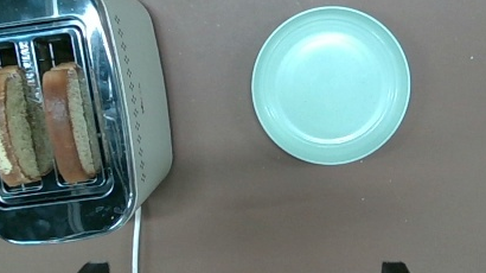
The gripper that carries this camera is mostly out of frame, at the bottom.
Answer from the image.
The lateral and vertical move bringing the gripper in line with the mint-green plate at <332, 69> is 8.1 centimetres right and 6.1 centimetres up.
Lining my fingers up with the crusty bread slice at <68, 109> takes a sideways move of 16.3 centimetres left.
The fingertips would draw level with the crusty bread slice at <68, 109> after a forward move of 21.8 centimetres.
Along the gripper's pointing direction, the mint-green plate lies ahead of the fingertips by 43.1 centimetres.
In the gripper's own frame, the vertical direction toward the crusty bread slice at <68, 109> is up.
